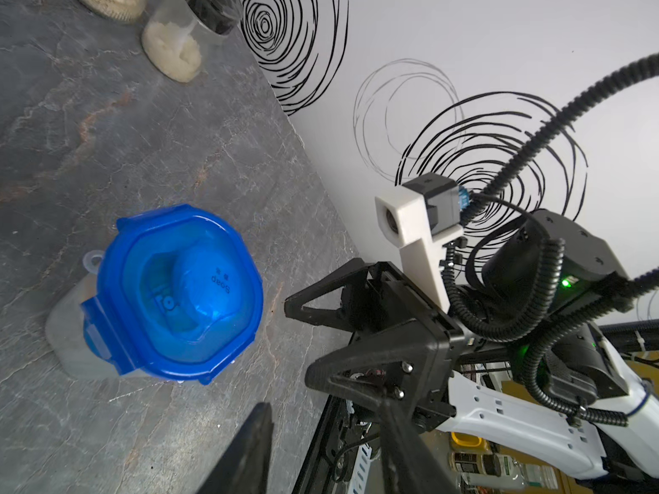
Q1. Find the depth of point [395, 218].
A1. 17.9 cm.

Q2. I want the depth gap: how far behind point [579, 234] is point [622, 201]?
A2. 26.4 cm.

Q3. Is the camera more than 23 cm away from point [304, 18]? (yes/no)
A3. Yes.

Q4. Say the depth of point [143, 327].
A4. 12.2 cm.

Q5. Point [304, 18] to point [74, 261], how far?
A5. 50.9 cm.

